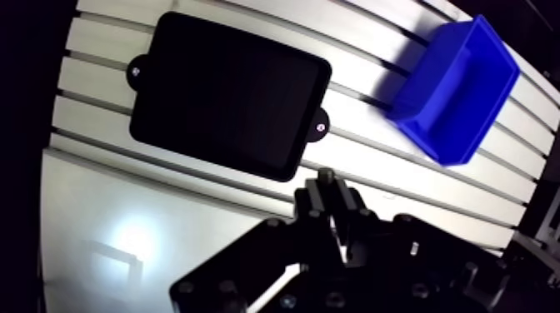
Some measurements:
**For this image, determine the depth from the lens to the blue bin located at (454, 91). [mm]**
Approximately 380 millimeters.

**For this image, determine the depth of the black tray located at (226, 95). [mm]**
Approximately 343 millimeters.

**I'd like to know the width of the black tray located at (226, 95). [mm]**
Approximately 150 millimeters.

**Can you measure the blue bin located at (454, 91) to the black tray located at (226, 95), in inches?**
Approximately 12.1 inches.

